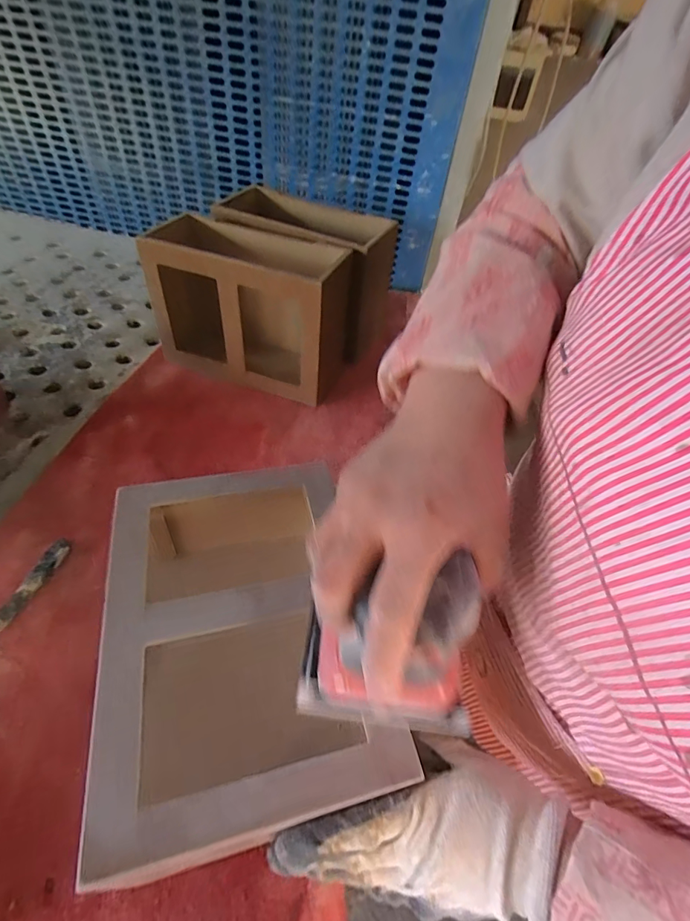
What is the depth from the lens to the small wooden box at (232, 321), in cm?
67.4
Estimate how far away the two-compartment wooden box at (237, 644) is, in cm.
38.0
